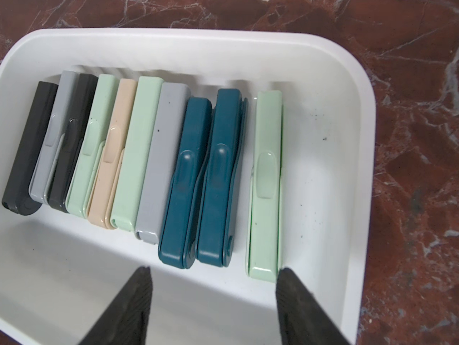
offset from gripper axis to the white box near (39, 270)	18.8 centimetres to the left, 14.7 centimetres down
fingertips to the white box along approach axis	11.1 centimetres
